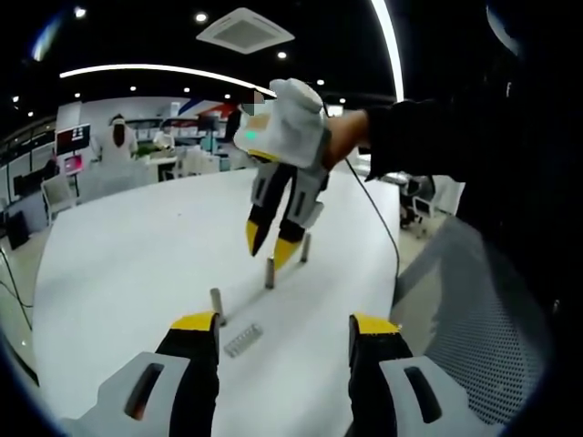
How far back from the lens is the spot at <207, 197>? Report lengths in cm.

Approximately 73 cm.

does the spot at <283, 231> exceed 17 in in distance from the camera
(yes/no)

No.

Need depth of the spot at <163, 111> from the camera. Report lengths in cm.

Approximately 360 cm.

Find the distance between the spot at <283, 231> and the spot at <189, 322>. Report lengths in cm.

Approximately 15 cm.

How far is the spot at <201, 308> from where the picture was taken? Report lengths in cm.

Approximately 23 cm.

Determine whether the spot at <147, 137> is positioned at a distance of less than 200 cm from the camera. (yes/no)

No.

